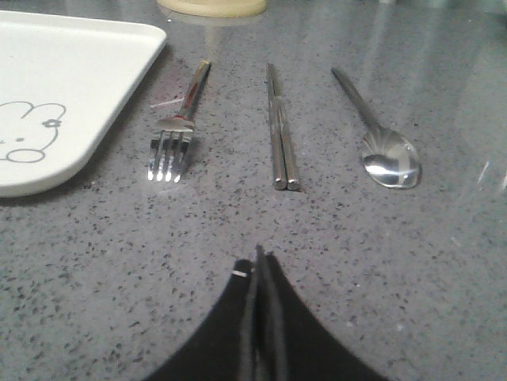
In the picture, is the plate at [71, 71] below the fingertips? No.
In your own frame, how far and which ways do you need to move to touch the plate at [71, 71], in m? Move the gripper 0.151m to the left, 0.042m up and 0.232m forward.
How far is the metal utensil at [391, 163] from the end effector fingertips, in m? About 0.161m from the metal utensil at [391, 163].
